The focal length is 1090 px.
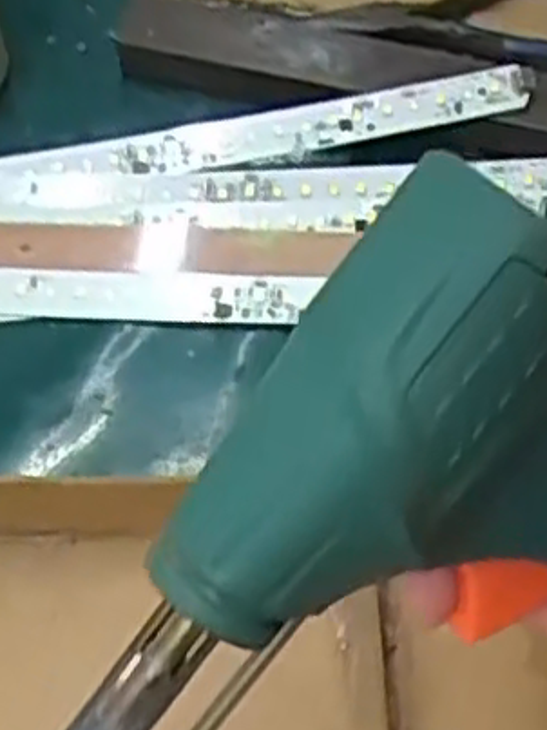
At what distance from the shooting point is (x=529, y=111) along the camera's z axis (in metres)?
0.412

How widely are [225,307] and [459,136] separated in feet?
0.366

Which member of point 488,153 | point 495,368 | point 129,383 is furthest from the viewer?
point 488,153

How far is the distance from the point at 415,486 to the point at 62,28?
34.5 cm

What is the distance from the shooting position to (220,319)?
38.1cm

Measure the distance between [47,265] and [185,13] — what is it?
12.9 centimetres

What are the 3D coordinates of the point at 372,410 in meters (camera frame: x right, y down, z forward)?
(0.015, 0.007, 0.169)

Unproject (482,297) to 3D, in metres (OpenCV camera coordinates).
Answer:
(0.031, -0.010, 0.163)

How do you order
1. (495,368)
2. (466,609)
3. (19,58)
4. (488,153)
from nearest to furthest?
(495,368) < (466,609) < (488,153) < (19,58)

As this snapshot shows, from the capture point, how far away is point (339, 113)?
0.420 m

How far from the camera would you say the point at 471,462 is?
0.172 meters

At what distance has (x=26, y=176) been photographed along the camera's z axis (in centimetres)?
41.4

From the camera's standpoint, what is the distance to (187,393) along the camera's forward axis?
36.6 centimetres

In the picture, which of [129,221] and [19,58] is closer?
[129,221]

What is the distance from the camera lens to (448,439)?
0.169 meters

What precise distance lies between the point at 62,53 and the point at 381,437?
0.331 m

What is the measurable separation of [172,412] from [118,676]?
6.76 inches

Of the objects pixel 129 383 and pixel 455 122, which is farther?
pixel 455 122

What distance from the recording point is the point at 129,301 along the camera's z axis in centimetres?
38.4

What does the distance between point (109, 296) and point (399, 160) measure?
117 millimetres

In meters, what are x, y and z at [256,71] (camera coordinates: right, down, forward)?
(-0.006, -0.110, 0.435)

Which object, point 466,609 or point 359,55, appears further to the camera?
point 359,55

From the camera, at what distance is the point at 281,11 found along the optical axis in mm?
474
